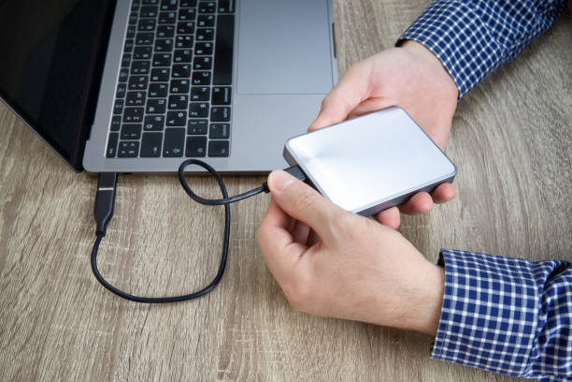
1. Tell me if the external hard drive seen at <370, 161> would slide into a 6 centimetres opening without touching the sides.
No
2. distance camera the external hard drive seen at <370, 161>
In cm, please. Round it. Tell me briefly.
Roughly 41 centimetres from the viewpoint.
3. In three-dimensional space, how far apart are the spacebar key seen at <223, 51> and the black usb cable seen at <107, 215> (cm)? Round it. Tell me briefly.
Looks like 20 centimetres.
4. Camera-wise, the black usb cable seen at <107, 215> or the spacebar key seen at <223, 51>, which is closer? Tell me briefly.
The black usb cable, by the look of it.
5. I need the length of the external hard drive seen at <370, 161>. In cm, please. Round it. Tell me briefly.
13 centimetres or so.
